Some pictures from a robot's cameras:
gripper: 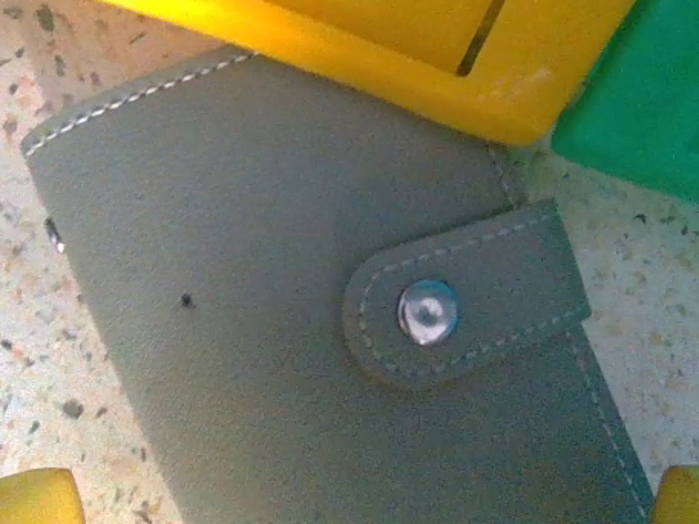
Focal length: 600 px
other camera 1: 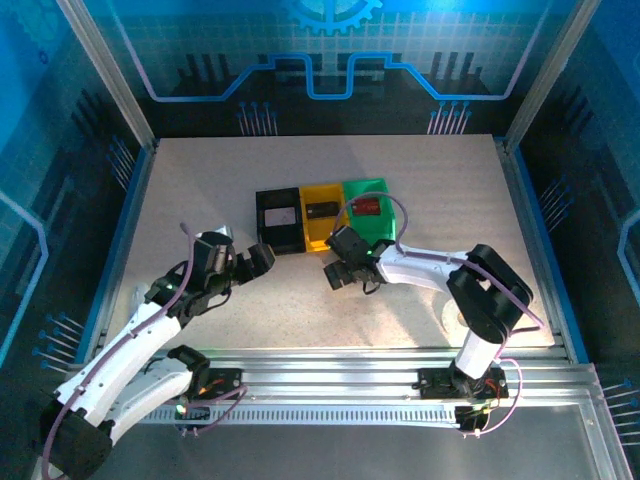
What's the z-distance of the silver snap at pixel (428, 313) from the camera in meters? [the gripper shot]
0.093 m
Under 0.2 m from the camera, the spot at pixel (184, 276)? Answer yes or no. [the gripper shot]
yes
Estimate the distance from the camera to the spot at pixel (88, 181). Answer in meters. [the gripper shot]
0.099 m
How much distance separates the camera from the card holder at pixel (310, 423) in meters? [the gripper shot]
0.095 m
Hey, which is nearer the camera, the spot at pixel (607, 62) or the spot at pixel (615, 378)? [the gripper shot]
the spot at pixel (607, 62)
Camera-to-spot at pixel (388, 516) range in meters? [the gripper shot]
0.094 m
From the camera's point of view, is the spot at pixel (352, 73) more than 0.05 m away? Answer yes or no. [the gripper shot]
yes
